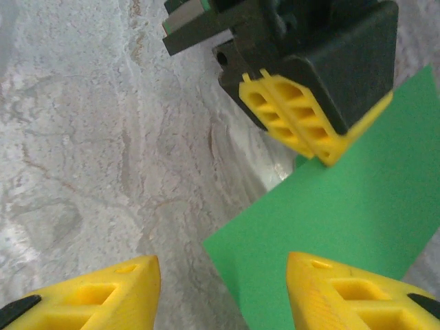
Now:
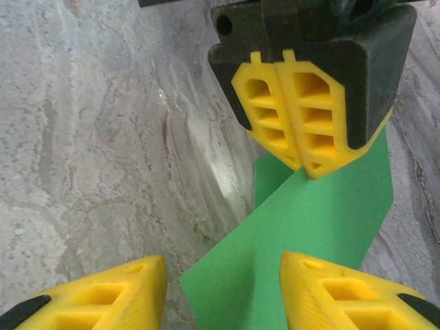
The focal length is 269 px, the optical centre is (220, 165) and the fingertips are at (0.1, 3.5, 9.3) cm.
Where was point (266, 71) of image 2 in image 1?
[256, 86]
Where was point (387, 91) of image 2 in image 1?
[368, 83]
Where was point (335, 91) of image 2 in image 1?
[306, 93]
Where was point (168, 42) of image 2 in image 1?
[209, 68]
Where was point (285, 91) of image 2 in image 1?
[275, 98]
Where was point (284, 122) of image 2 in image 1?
[286, 121]
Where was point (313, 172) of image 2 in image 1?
[327, 160]
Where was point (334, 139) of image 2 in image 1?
[325, 130]
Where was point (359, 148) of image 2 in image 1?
[346, 134]
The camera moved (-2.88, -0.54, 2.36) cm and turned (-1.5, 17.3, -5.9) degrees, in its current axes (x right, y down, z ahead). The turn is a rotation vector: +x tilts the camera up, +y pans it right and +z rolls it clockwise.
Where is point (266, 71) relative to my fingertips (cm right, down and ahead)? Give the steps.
Same point in image 1: (256, 86)
Lens distortion: small
Corrected for the turn = (256, 86) rotated by (1.5, -17.3, 5.9) degrees = (183, 78)
Disparity in x = 183 - 266 = -83 px
Pixels from centre = 183 - 220 = -37 px
Depth = (focal length × move right - pixels from centre × move ahead) / disparity = (269 × (-2.88) - (-37) × 2.36) / (-83) = (-774.72 - (-87.32)) / (-83) = -687.4 / (-83) = 8.3 cm
Right of the camera = (x - centre x) × depth / focal length = (266 - 220) × 8.3 / 269 = 1.4 cm
Down from the camera = (y - centre y) × depth / focal length = (71 - 165) × 8.3 / 269 = -2.9 cm
From the fingertips = (right, down, depth) - fingertips = (1.4, -2.9, 8.3) - (0.1, 3.5, 9.3) = (1.3, -6.4, -1.0) cm
If I closed now, would that point be between the fingertips? no
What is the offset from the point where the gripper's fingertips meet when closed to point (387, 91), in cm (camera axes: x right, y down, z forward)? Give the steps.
Same point in image 1: (368, 83)
Lens distortion: small
Corrected for the turn = (368, 83) rotated by (1.5, -17.3, 5.9) degrees = (282, 95)
Disparity in x = 282 - 387 = -105 px
Pixels from centre = 282 - 220 = 62 px
Depth = (focal length × move right - pixels from centre × move ahead) / disparity = (269 × (-2.88) - 62 × 2.36) / (-105) = (-774.72 - 146.32) / (-105) = -921.04 / (-105) = 8.8 cm
Right of the camera = (x - centre x) × depth / focal length = (387 - 220) × 8.8 / 269 = 5.5 cm
Down from the camera = (y - centre y) × depth / focal length = (91 - 165) × 8.8 / 269 = -2.4 cm
From the fingertips = (right, down, depth) - fingertips = (5.5, -2.4, 8.8) - (0.1, 3.5, 9.3) = (5.4, -5.9, -0.5) cm
If I closed now, would that point be between the fingertips? no
